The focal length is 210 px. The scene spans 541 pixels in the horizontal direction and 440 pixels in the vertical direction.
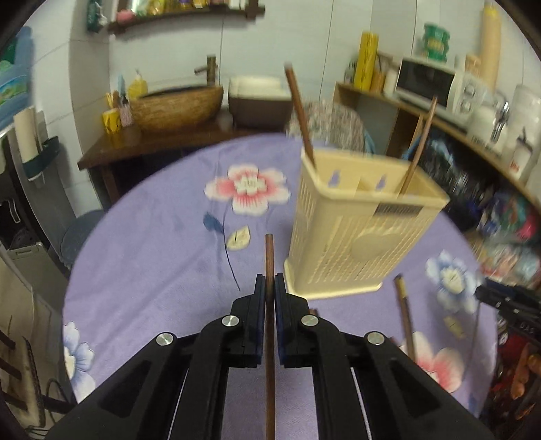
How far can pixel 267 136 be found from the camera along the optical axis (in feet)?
1.785

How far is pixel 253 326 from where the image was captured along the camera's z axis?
0.237 ft

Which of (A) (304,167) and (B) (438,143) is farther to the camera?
(B) (438,143)

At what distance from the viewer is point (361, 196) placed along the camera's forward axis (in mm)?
138

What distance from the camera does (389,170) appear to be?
0.665ft

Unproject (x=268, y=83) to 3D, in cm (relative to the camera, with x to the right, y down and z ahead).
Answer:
(-0.6, -43.5, 57.8)

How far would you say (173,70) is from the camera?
0.774 m

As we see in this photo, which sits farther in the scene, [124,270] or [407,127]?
[407,127]

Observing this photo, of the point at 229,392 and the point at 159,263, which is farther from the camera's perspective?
the point at 159,263

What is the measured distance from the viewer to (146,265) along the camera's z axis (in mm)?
246

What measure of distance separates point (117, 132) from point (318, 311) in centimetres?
100.6

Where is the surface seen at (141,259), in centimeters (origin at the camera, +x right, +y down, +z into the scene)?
(-18.0, 5.3, 25.3)

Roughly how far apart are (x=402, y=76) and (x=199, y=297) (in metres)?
1.174

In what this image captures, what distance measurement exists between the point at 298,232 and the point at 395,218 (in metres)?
0.096

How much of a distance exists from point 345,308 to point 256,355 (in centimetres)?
20.8

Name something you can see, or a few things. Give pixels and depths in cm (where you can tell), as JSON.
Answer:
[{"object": "purple flowered tablecloth", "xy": [159, 271], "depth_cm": 24.4}, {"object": "woven basin", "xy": [176, 108], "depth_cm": 57.6}, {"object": "microwave", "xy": [428, 84]}, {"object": "cream perforated utensil holder", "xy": [359, 236], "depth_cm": 16.8}, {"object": "brown chopstick", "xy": [269, 257]}]

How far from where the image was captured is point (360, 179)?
0.680 feet

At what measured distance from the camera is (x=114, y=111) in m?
0.666
